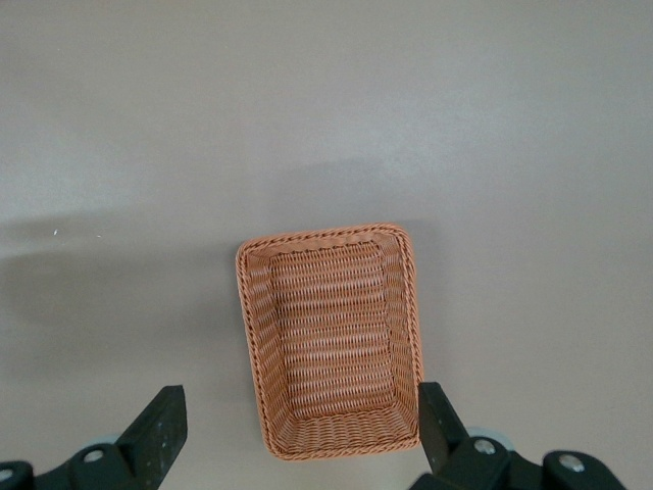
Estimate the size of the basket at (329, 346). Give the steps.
Real size ~ 31.2 cm
Edge pixels: (321, 231), (346, 455)
Size in pixels = sqrt((346 - 321)**2 + (455 - 231)**2) = 225 px
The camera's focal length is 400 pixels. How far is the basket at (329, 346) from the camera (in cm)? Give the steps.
Distance from the camera = focal length * real size / size in pixels = 400 * 31.2 / 225 = 55.5 cm
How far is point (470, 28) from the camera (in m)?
0.548
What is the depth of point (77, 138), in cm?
58.9
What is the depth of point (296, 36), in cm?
55.8
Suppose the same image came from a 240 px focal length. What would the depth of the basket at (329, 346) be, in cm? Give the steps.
Distance from the camera = focal length * real size / size in pixels = 240 * 31.2 / 225 = 33.3 cm
